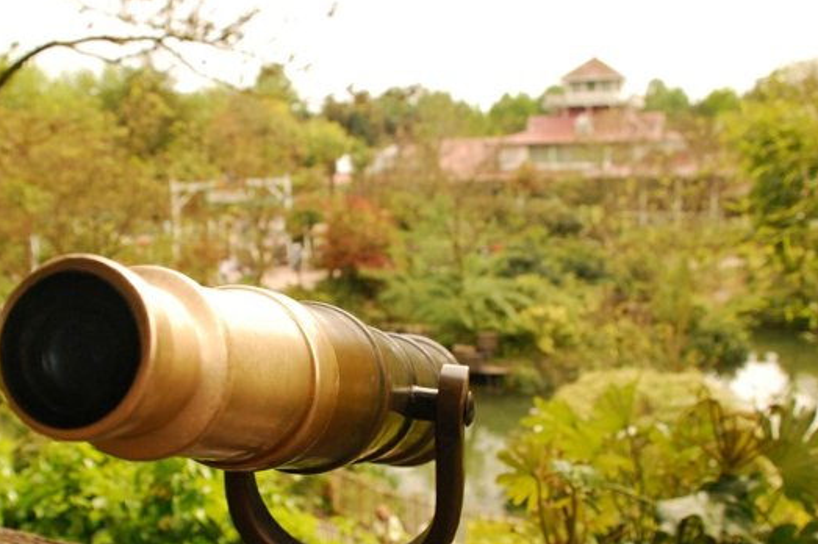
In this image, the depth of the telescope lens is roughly 47.1 centimetres.
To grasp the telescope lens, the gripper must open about 7.3 centimetres.
